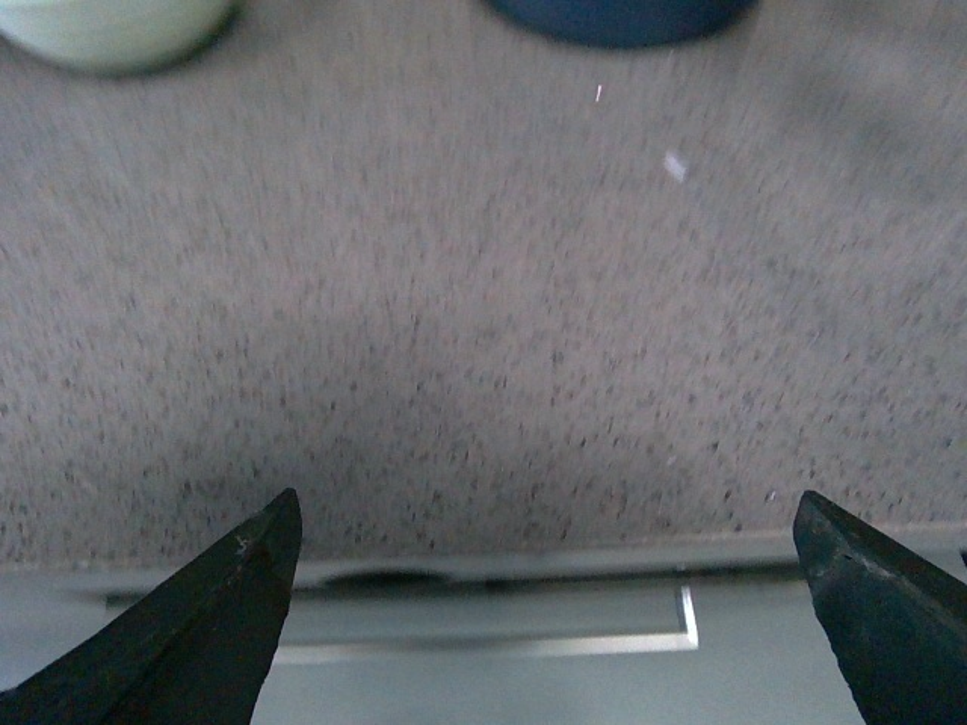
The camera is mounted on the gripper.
[request] how much do we shift the wrist sideways to center the fingers on the dark navy pot @ (606, 23)
[reply] 4.6 centimeters right
[request] gripper pushed 40 centimeters where it points... still short of the dark navy pot @ (606, 23)? Write 1 for yes and 0 for no.
[reply] 0
[request] Which vertical way does the arm shift, in its camera's picture, to aim straight at the dark navy pot @ (606, 23)?
[reply] up
